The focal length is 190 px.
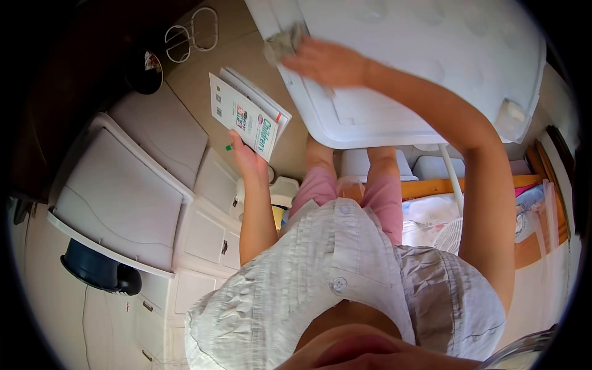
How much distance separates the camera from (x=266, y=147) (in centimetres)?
38.4

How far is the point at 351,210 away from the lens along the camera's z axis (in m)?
0.211

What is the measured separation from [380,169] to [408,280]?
18.54 inches

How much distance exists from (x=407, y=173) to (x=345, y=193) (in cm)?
40.1

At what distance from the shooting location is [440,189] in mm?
793

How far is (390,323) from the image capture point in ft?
0.352

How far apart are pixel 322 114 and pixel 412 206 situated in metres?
0.649

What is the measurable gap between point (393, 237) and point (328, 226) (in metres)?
0.357

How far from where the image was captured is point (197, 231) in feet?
3.459

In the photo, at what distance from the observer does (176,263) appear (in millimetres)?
882

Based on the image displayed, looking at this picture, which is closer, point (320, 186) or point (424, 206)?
point (320, 186)

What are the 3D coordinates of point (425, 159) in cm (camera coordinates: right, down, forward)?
(83.4, -21.4, 102.8)

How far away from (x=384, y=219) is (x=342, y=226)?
1.168ft

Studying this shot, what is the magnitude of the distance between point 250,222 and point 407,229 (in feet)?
2.572

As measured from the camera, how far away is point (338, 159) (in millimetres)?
1175

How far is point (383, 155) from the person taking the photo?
0.582m

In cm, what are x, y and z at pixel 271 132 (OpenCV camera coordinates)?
(-4.9, -11.0, 33.8)

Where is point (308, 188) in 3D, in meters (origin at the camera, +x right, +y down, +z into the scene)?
(0.032, -0.011, 0.587)

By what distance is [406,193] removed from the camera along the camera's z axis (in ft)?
2.805
